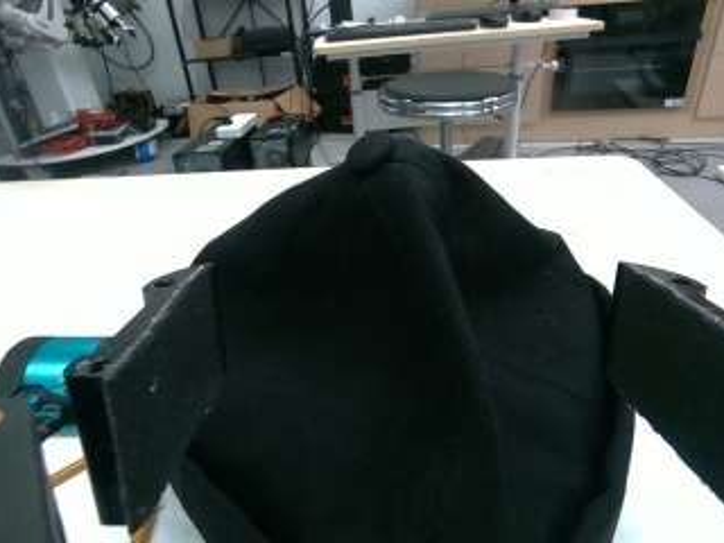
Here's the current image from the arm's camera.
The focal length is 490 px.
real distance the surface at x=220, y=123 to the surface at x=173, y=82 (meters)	1.8
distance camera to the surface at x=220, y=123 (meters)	1.8
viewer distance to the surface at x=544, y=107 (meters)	2.6
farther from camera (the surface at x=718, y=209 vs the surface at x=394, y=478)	surface at x=718, y=209
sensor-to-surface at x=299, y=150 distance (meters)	1.9
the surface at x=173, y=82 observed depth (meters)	3.3
